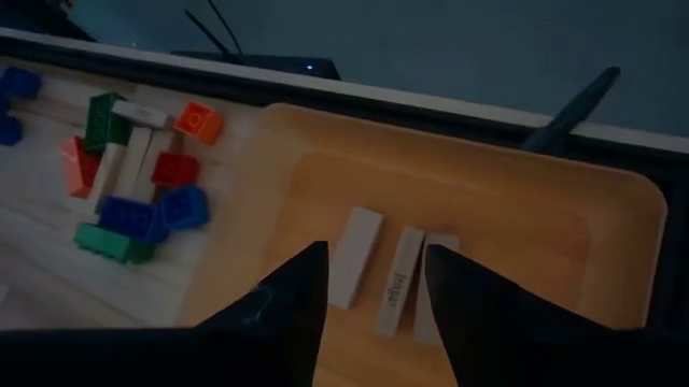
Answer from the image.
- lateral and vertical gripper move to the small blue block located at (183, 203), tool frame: Left 0.156 meters and down 0.059 meters.
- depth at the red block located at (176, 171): 0.322 meters.
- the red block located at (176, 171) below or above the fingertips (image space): Above.
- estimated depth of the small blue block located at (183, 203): 0.308 meters.
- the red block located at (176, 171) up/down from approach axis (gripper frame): Down 0.036 meters.
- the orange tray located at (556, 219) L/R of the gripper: Right.
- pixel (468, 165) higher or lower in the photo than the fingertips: Higher.
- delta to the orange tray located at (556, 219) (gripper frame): Right 0.137 meters, down 0.047 meters and forward 0.131 meters.
